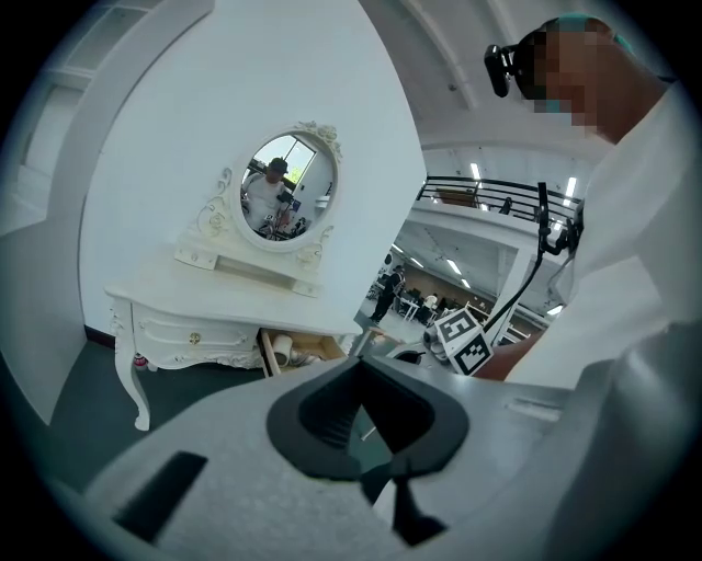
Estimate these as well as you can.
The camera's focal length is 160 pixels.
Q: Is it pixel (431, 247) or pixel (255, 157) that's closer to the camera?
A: pixel (255, 157)
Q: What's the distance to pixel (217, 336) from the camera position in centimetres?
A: about 41.4 centimetres
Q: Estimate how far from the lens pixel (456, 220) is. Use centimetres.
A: about 271.0 centimetres
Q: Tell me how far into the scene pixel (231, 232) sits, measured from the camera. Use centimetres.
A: about 64.1 centimetres
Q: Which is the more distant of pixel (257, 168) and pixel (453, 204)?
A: pixel (453, 204)
